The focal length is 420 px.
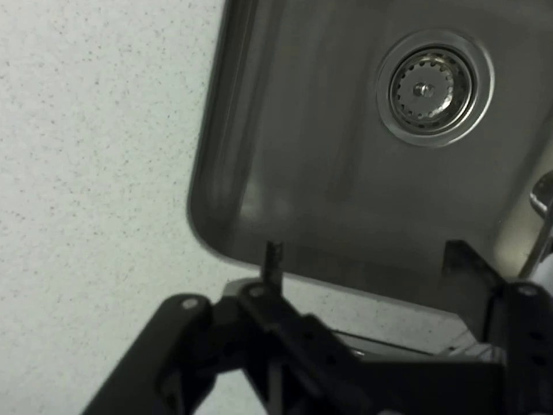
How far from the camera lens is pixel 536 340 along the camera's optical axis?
9.2 cm

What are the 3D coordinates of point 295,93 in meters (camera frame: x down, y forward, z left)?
(-0.112, 0.416, -0.018)

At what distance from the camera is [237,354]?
0.387 feet

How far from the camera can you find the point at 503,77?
40.4 centimetres

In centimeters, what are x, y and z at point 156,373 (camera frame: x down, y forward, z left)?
(3.5, 9.0, 2.5)

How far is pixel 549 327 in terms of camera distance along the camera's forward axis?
0.096 meters

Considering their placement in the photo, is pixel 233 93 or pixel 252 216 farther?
pixel 252 216

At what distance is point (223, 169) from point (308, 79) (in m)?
0.121

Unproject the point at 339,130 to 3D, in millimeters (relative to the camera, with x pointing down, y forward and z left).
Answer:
(-78, 427, -64)

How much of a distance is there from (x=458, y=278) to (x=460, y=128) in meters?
0.316

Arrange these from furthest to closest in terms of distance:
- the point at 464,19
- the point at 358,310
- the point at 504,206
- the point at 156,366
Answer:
the point at 504,206 > the point at 464,19 > the point at 358,310 > the point at 156,366

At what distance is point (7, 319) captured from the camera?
0.351 m

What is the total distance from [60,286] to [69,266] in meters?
0.021

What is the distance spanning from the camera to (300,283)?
0.327m

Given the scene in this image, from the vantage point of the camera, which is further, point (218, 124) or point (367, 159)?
point (367, 159)

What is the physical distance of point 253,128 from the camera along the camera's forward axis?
1.401ft

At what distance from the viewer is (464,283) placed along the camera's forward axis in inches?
5.69

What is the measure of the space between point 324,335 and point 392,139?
363 millimetres

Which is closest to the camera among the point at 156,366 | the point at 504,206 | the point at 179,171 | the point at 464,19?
the point at 156,366

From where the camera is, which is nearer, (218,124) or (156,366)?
(156,366)

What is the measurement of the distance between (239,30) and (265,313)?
1.052ft

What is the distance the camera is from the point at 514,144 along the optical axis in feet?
1.383

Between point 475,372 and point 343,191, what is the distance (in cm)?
35.6
